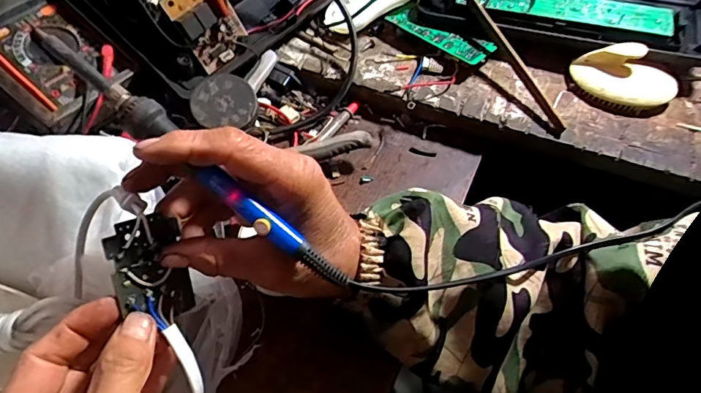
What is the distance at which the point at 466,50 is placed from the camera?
18.23 inches

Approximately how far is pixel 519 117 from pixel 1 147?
0.403m

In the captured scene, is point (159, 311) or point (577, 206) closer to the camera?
point (159, 311)

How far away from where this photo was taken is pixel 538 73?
0.470 meters

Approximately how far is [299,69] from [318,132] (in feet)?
0.229

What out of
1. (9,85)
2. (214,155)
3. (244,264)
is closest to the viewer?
(214,155)

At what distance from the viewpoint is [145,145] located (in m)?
0.227

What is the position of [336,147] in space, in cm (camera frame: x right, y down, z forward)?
(-1.2, -4.4, 41.4)

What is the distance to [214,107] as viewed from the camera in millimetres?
413

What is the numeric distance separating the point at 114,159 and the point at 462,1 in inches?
14.63

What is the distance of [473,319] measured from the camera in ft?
1.049

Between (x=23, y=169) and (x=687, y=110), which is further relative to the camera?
(x=687, y=110)

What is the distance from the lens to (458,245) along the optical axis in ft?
1.018

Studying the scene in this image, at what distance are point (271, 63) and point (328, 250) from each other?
0.839 feet

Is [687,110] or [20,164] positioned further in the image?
[687,110]

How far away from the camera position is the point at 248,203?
249mm

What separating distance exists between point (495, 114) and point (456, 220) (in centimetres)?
17.2

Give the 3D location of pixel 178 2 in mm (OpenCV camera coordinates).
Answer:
(-155, -175, 423)

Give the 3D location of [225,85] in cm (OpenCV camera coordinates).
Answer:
(-11.3, -9.9, 42.1)

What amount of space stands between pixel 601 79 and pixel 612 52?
0.082 feet

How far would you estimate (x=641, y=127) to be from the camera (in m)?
0.433

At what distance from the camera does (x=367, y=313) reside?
30.1 centimetres

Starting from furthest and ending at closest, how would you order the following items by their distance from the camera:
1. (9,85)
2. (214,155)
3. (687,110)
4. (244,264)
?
(687,110)
(9,85)
(244,264)
(214,155)
